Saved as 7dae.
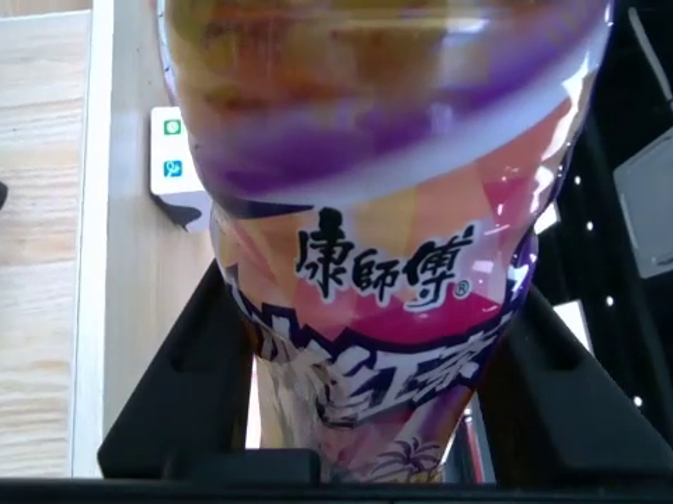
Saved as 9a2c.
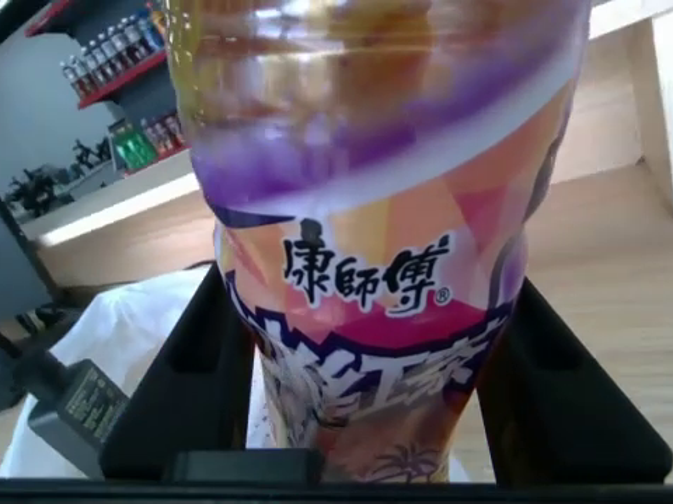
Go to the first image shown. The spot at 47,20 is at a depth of 13.5 inches.
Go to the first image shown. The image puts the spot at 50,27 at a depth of 13.4 inches.
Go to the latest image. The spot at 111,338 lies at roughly 19.9 inches from the camera.
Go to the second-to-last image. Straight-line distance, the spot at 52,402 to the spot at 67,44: 10.3 inches.
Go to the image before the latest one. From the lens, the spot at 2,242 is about 11.7 inches away.
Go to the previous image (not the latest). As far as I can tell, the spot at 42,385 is 10.5 inches from the camera.
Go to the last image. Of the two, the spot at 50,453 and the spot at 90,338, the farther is the spot at 90,338.
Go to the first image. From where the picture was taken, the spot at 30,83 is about 13.1 inches away.
